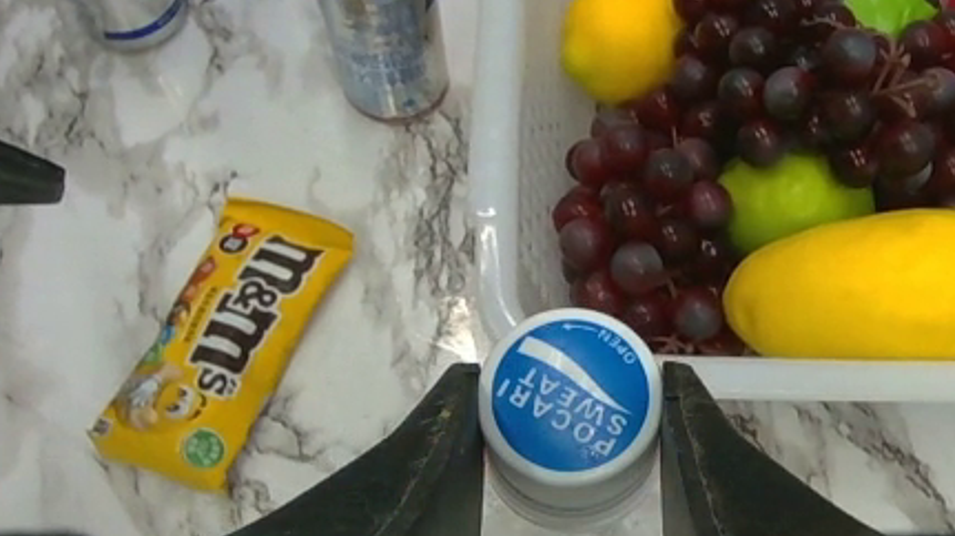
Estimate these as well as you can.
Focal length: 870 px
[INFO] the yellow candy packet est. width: 5 cm
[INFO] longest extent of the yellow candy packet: 12 cm
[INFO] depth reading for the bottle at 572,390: 13 cm
